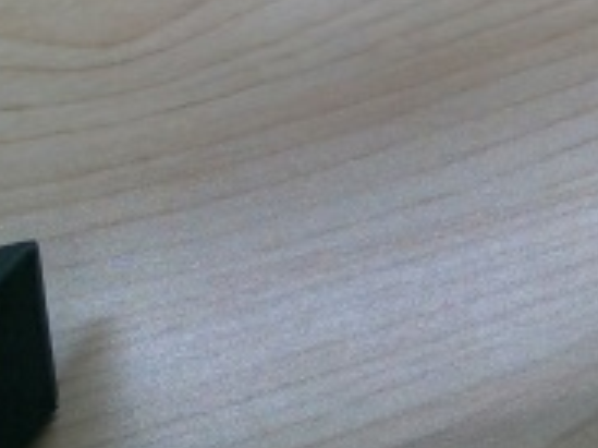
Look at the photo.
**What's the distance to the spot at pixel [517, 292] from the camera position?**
10.2 centimetres

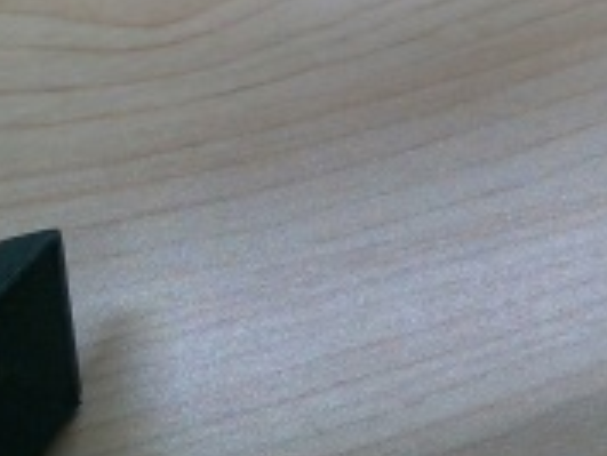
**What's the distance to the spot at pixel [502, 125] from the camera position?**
11.4 centimetres

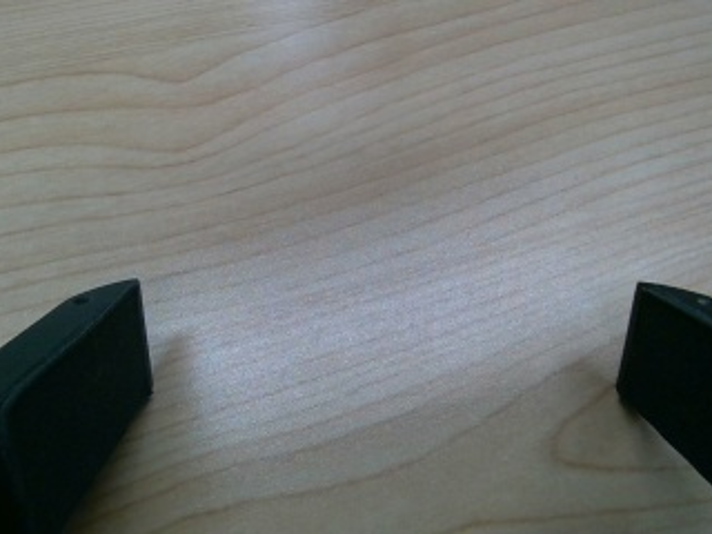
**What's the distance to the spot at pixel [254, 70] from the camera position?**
13.5 centimetres

